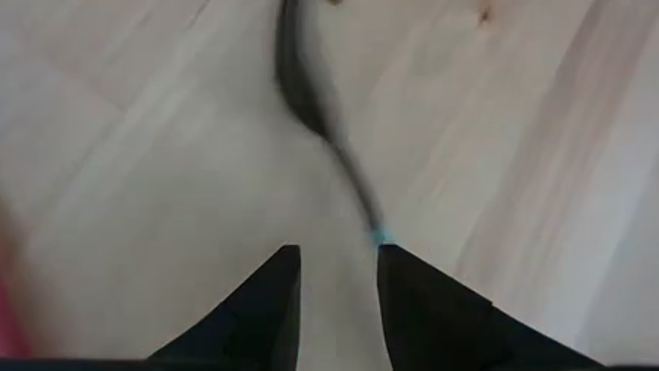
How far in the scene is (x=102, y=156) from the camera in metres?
0.10

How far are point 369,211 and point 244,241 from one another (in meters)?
0.03

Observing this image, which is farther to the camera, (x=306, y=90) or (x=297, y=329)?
(x=306, y=90)

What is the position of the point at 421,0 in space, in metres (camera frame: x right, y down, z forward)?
(0.026, -0.053, 0.137)

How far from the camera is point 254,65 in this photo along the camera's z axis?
0.389 ft

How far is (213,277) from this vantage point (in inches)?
4.37

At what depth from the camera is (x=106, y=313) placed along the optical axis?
0.10 m

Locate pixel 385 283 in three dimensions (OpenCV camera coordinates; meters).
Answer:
(0.011, 0.020, 0.098)

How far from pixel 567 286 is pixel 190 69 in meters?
0.12

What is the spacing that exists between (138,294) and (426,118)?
0.287ft

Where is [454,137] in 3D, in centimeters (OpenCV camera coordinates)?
(3.5, -1.4, 13.7)

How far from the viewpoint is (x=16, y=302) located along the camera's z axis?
9.6cm

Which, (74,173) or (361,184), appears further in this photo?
(361,184)

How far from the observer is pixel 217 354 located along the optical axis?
0.06m

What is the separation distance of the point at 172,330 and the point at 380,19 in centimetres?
9.7

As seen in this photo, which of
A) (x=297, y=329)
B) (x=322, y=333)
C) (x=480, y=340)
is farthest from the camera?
(x=322, y=333)

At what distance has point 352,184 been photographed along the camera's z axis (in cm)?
12.5

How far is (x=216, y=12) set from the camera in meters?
0.12

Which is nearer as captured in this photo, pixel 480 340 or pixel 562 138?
pixel 480 340

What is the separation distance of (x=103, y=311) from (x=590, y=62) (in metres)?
0.16

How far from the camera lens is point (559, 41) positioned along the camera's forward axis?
0.503 feet

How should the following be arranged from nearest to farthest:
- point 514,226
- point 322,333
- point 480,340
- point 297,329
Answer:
point 480,340
point 297,329
point 322,333
point 514,226

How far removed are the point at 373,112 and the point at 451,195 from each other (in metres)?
0.03
